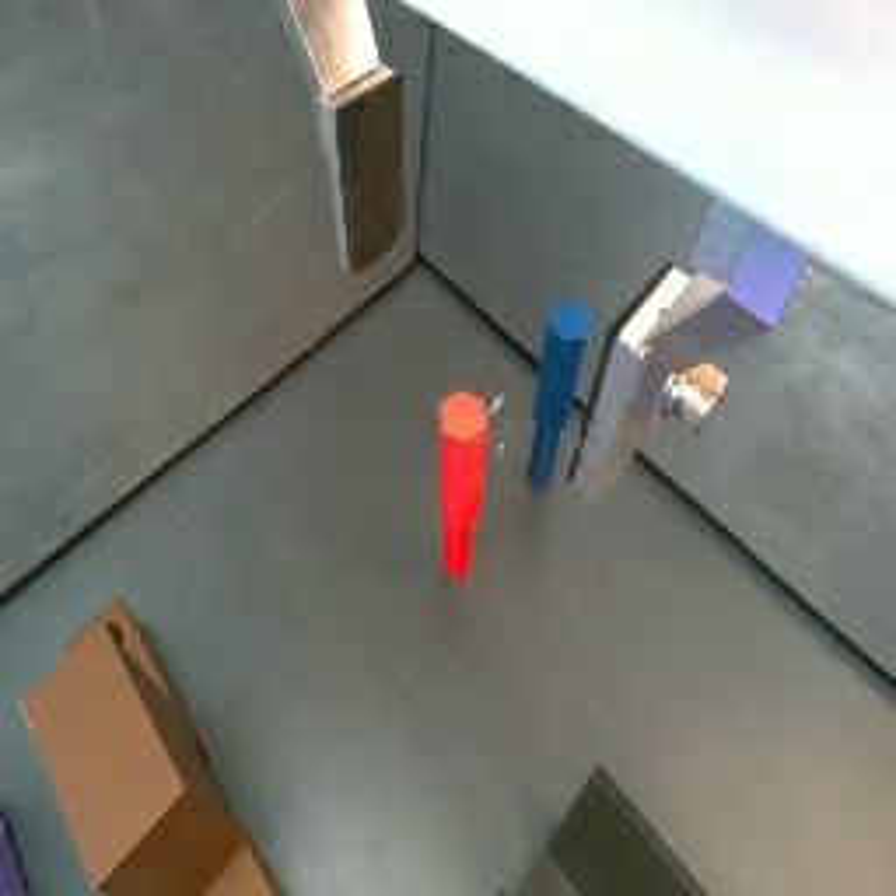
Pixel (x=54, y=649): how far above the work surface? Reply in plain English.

Its height is 0.0 cm.

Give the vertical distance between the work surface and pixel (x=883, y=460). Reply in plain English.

It's 5.9 cm up.

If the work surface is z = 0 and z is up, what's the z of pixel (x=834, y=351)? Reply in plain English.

Its height is 7.6 cm.

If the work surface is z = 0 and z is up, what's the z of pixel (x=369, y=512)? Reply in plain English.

It's 0.0 cm up.

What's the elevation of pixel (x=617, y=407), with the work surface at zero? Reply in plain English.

It's 19.4 cm up.

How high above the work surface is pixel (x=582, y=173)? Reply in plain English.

Its height is 8.0 cm.

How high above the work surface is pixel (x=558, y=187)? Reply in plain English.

Its height is 7.0 cm.

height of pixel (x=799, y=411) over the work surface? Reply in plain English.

It's 5.4 cm up.

